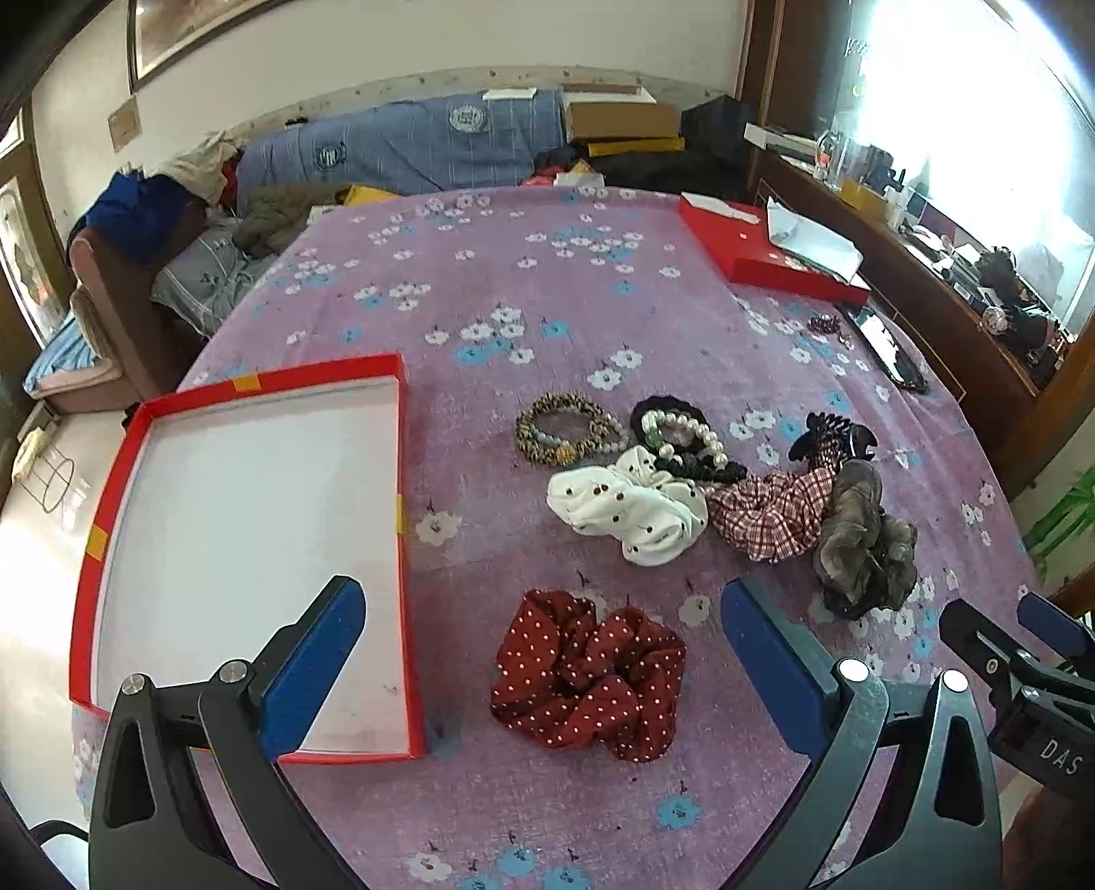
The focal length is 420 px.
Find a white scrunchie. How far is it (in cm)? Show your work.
Location: (655, 514)
Endpoints: (581, 468), (688, 547)
Size in pixels = sqrt((688 - 581)^2 + (547 - 468)^2) = 133 px
Physical size ≈ 6.7 cm
Distance from the camera = focal length * physical size / size in pixels = 420 * 6.7 / 133 = 21.2 cm
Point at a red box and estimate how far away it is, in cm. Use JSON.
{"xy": [739, 245], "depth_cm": 43.7}
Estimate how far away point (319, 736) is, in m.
0.158
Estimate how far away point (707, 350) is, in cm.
35.5
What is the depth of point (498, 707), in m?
0.167
